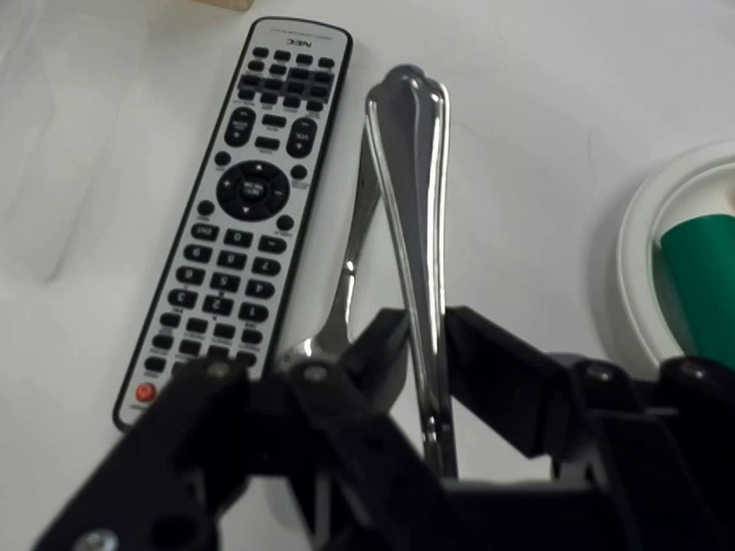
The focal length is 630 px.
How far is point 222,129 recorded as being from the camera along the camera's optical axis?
0.265 metres

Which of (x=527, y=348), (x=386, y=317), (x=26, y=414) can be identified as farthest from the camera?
(x=26, y=414)

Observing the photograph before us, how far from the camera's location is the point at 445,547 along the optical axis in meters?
0.073

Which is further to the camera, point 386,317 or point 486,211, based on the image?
point 486,211

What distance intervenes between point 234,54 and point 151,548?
0.914 feet

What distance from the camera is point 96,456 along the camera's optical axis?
0.728 feet

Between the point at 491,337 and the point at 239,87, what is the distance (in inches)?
7.21

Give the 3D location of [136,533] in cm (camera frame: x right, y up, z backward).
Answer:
(-2.9, -3.3, -7.8)

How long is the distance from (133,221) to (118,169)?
0.029m

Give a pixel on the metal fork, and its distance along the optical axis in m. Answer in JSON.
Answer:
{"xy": [412, 148], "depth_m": 0.159}

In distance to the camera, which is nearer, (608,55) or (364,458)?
(364,458)

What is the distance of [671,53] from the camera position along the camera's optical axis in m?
0.337

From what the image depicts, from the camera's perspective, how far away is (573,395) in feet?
0.382

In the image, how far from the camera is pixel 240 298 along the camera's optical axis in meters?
0.233

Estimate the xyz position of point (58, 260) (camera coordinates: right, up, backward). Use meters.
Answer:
(-0.129, 0.006, -0.253)

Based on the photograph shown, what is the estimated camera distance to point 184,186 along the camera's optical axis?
275mm

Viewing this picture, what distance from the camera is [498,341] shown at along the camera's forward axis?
5.63 inches

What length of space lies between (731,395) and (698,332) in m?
0.146
